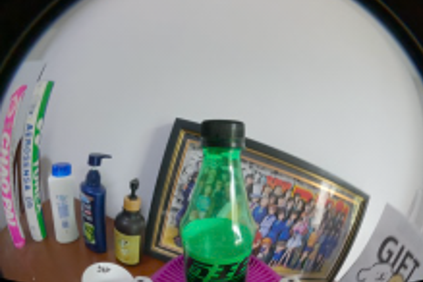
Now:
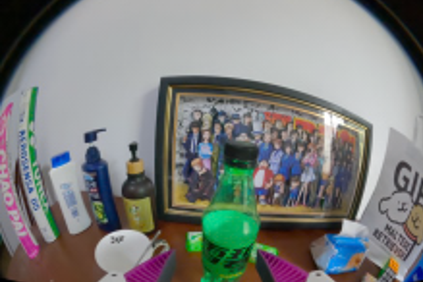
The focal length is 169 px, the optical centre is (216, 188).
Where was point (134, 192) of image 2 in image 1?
[126, 227]
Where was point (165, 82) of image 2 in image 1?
[178, 124]
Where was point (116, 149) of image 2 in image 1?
[117, 172]
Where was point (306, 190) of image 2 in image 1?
[289, 254]
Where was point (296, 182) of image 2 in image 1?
[281, 246]
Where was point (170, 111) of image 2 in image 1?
[177, 155]
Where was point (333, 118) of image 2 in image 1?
[331, 189]
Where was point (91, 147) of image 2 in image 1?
[93, 170]
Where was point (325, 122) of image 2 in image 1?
[323, 192]
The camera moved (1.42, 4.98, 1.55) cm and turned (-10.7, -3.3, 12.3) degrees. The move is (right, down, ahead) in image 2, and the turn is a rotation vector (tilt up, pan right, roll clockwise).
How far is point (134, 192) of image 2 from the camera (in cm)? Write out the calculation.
Match in image 1: (126, 227)
Lens distortion: too large to triangulate
Estimated depth ≈ 31.1 cm
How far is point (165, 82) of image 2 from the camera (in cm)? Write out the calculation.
Match in image 1: (178, 124)
Lens distortion: too large to triangulate
Estimated depth ≈ 30.7 cm
